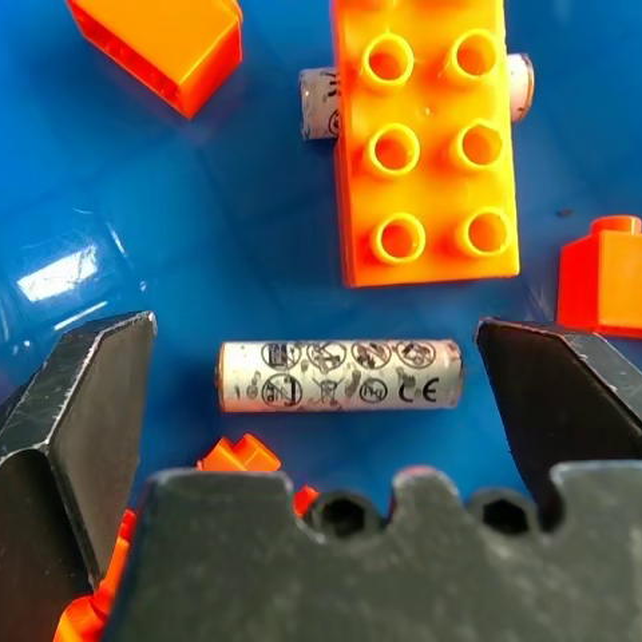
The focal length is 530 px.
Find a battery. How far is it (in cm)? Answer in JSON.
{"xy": [340, 375], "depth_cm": 9.8}
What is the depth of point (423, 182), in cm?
8.7
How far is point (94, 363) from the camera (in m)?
0.073
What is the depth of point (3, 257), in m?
0.110
